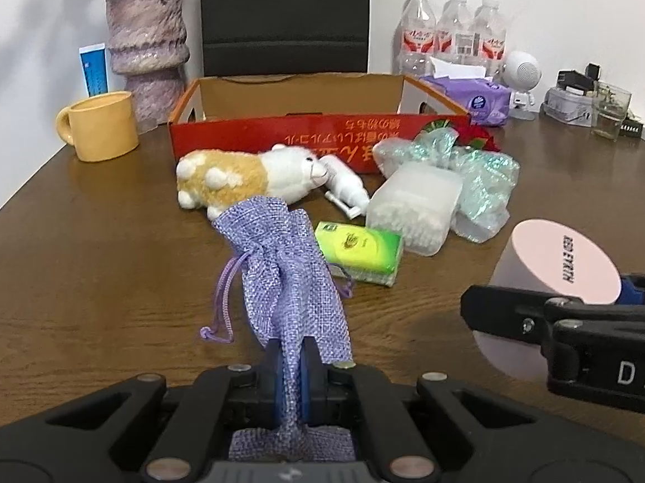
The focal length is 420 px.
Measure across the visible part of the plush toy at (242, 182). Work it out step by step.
Real size: about 13.9 cm
Opposite edges: (177, 187), (327, 176)
Size in pixels = sqrt((327 - 177)^2 + (187 - 176)^2) = 150 px
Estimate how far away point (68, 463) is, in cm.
5.4
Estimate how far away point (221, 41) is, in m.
0.568
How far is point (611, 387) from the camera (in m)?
0.082
